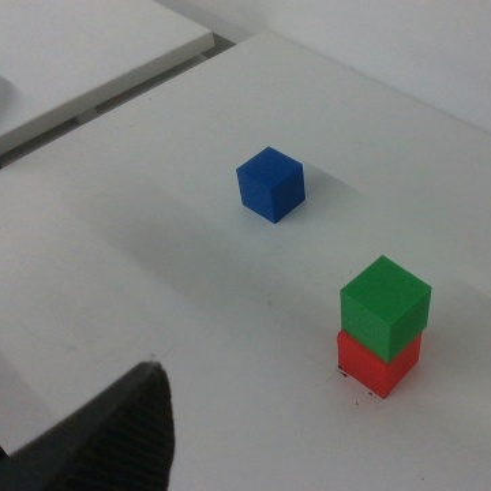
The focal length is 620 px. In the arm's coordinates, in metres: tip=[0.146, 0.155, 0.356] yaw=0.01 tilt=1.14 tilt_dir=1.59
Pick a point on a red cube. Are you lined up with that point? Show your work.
Red cube: at (378, 374)
Where the gripper would land, going straight down: below the picture
Offset right in the picture ~ 0.030 m
Offset up in the picture ~ 0.218 m
Picture right, in the arm's axes = (cos(yaw), sin(yaw)) = (cos(0.01), sin(0.01)) = (1.000, 0.010)
Picture up, in the arm's axes = (-sin(yaw), cos(yaw)) = (-0.010, 1.000)
Move = offset right * picture right + offset up * picture up = 0.030 * (1.000, 0.010) + 0.218 * (-0.010, 1.000) = (0.028, 0.218) m
New position = tip + move = (0.146, 0.155) + (0.028, 0.218) = (0.174, 0.373) m
Length of the move = sqrt(0.028**2 + 0.218**2) = 0.220 m
Lined up (within 0.02 m)? 0.220 >= 0.02, so no
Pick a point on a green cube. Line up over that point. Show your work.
Green cube: at (385, 298)
Where the gripper would land, going straight down: below the picture
Offset right in the picture ~ 0.032 m
Offset up in the picture ~ 0.233 m
Picture right, in the arm's axes = (cos(yaw), sin(yaw)) = (cos(0.01), sin(0.01)) = (1.000, 0.010)
Picture up, in the arm's axes = (-sin(yaw), cos(yaw)) = (-0.010, 1.000)
Move = offset right * picture right + offset up * picture up = 0.032 * (1.000, 0.010) + 0.233 * (-0.010, 1.000) = (0.030, 0.233) m
New position = tip + move = (0.146, 0.155) + (0.030, 0.233) = (0.176, 0.388) m
Length of the move = sqrt(0.030**2 + 0.233**2) = 0.235 m
Lined up already (within 0.02 m)? 0.235 >= 0.02, so no
